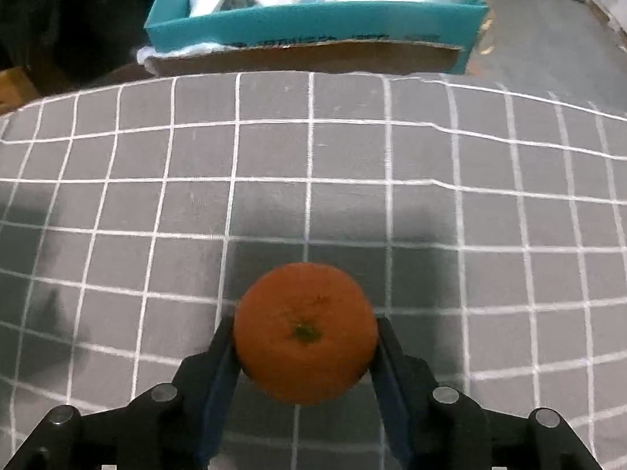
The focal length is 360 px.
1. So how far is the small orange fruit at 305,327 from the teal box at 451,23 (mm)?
340
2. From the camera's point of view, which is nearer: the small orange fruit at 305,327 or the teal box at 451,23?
small orange fruit
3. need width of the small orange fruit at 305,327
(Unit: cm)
4.1
